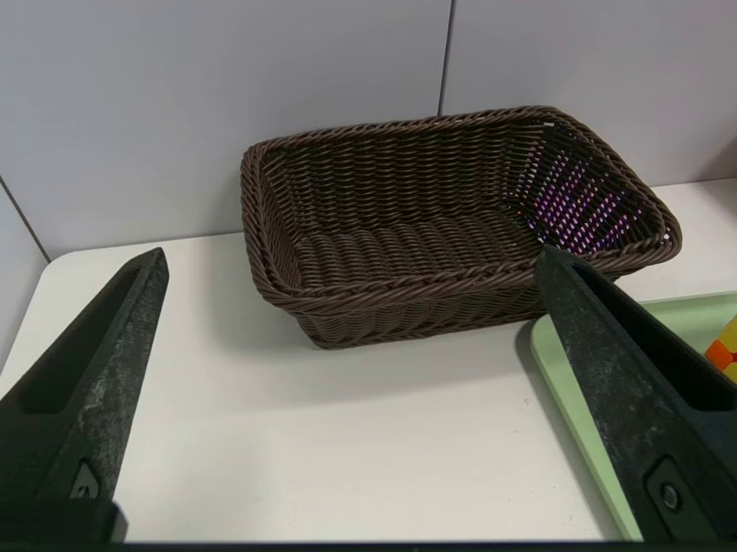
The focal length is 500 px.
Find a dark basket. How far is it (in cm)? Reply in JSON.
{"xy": [434, 222], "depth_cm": 49.0}
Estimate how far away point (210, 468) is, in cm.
34.0
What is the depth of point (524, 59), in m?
0.420
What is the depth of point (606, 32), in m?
0.410
